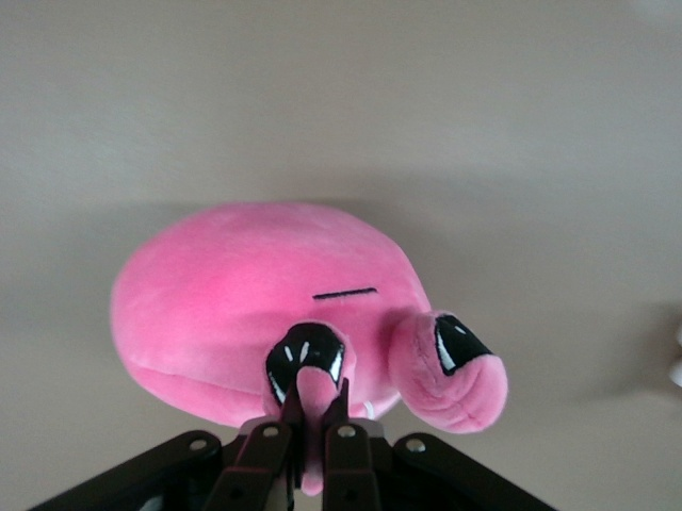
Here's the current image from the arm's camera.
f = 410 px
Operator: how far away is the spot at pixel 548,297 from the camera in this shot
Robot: Roughly 0.455 metres
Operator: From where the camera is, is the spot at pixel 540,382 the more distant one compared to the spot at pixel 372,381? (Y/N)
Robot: Y
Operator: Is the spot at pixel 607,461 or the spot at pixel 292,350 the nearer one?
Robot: The spot at pixel 292,350
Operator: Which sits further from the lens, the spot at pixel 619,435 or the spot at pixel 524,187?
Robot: The spot at pixel 619,435
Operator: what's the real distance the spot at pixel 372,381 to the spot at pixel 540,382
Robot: Roughly 0.373 metres
